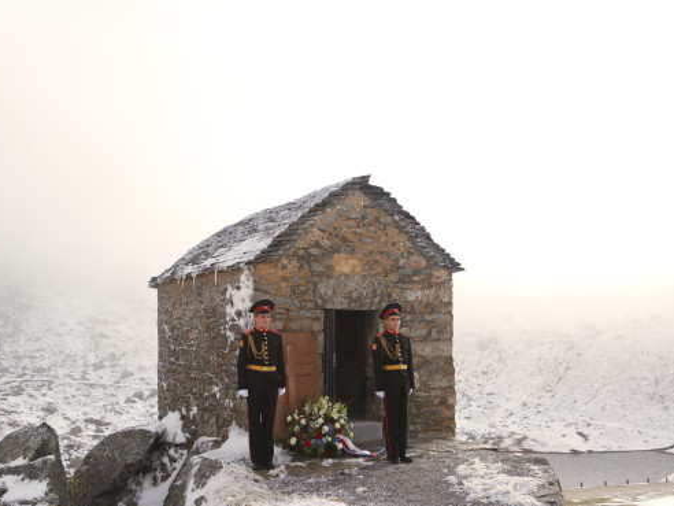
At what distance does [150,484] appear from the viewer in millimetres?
9864

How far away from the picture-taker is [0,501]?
25.4ft

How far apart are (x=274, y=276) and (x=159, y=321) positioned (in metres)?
4.13

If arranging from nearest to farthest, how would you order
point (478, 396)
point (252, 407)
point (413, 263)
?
point (252, 407) → point (413, 263) → point (478, 396)

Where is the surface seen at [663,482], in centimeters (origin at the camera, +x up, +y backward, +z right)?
(-432, -1272, 616)

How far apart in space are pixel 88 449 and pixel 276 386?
408 inches

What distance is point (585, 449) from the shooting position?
700 inches

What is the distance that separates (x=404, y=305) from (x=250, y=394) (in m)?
3.06

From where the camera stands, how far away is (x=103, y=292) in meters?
32.8

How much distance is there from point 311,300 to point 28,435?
4171mm

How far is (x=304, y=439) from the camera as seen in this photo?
8388mm

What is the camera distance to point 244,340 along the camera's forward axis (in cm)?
788

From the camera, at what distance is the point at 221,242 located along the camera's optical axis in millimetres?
11752

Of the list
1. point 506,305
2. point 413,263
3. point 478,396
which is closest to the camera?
point 413,263

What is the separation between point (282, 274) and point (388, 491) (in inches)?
129

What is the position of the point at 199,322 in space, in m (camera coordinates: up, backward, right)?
(-1.09, -10.14, -2.14)

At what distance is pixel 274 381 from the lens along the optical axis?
312 inches

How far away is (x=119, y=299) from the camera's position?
3244cm

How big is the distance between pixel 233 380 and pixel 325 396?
4.18ft

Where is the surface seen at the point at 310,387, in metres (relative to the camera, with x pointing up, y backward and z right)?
(-1.80, -8.81, -0.36)

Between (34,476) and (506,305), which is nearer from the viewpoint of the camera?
(34,476)

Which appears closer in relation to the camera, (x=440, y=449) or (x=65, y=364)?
(x=440, y=449)

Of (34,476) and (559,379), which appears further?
(559,379)
